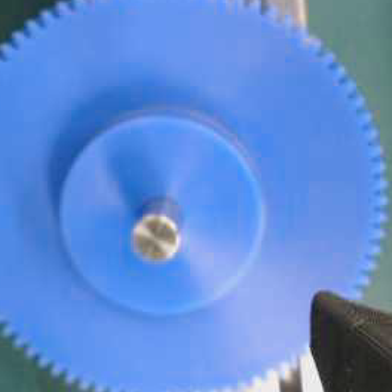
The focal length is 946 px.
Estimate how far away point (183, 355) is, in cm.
25.6
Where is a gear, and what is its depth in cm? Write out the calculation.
Location: (29, 202)
Edges: (13, 337), (313, 38)
Apparent size = sqrt((313 - 13)^2 + (337 - 38)^2) = 424 px
Actual size: about 11.2 cm
Distance from the camera = focal length * actual size / apparent size = 946 * 11.2 / 424 = 25.0 cm
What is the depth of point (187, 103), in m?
0.235
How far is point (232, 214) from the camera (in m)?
0.235
